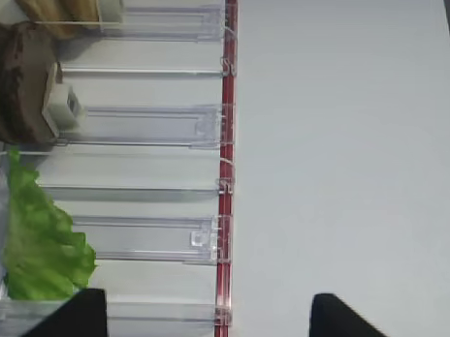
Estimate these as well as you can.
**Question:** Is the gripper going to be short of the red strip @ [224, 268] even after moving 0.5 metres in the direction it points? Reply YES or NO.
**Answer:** NO

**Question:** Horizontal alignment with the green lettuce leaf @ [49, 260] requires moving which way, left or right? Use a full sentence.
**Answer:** To reach the green lettuce leaf @ [49, 260], the hand has to go left.

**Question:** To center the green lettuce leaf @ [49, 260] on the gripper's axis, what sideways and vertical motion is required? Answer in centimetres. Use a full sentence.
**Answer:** To center the green lettuce leaf @ [49, 260] on the tool axis, the gripper moves 10.8 centimetres left and 7.4 centimetres down.

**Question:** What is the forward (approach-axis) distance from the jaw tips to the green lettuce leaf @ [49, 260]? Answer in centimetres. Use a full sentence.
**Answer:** Projected onto the approach axis, the distance from the fingertips to the green lettuce leaf @ [49, 260] comes to 17.7 centimetres.

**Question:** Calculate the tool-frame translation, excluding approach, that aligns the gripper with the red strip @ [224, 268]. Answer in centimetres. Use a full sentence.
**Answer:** Aligning the claw with the red strip @ [224, 268] in the end effector's frame takes 0.9 centimetres right and 10.1 centimetres down.

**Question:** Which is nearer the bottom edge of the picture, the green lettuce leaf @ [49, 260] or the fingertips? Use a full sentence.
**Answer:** The fingertips are nearer the bottom of the picture than the green lettuce leaf @ [49, 260].

